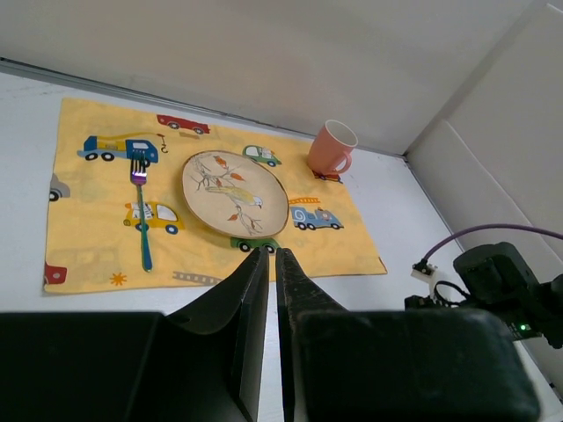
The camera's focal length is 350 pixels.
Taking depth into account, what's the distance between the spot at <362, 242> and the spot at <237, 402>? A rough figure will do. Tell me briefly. About 648 millimeters, straight-line.
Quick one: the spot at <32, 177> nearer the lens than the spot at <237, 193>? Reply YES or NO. YES
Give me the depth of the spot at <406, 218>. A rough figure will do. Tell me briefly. The spot at <406, 218> sits about 840 millimeters away.
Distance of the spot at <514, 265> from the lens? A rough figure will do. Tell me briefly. 397 millimeters or so.
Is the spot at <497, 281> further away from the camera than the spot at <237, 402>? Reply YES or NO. YES
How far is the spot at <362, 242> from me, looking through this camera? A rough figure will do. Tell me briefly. 699 millimeters or so.
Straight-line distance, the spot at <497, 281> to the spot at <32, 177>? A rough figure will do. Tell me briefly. Around 614 millimeters.
